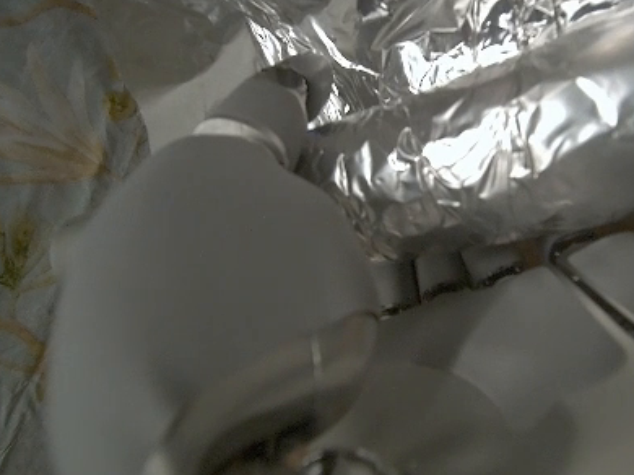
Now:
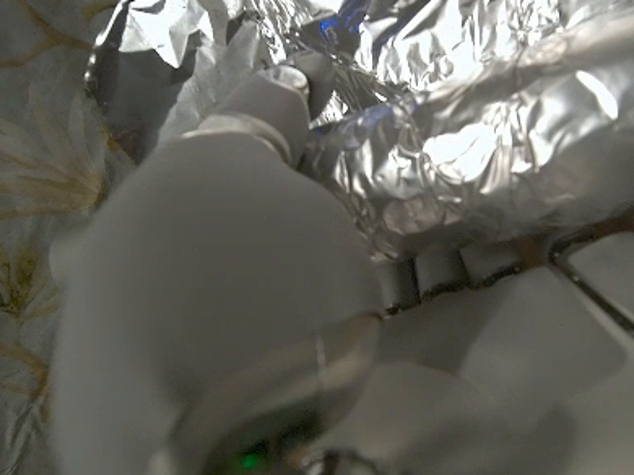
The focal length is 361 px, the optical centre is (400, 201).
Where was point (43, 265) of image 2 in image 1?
[39, 239]
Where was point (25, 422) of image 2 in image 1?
[20, 400]
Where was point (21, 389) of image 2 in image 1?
[16, 365]
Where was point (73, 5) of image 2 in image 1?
out of view
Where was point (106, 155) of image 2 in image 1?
[108, 125]
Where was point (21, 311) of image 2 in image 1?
[17, 283]
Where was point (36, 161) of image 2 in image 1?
[34, 127]
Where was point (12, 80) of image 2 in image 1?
[9, 40]
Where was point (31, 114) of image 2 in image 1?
[29, 78]
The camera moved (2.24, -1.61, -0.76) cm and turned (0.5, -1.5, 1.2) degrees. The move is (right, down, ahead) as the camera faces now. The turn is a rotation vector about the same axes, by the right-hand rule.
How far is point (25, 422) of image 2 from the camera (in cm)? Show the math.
In image 1: (20, 400)
Lens distortion: small, but non-square pixels can throw off triangulation
Depth by eye ≈ 32.3 cm
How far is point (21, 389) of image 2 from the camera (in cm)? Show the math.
In image 1: (16, 365)
Lens distortion: small, but non-square pixels can throw off triangulation
Depth by eye ≈ 32.1 cm
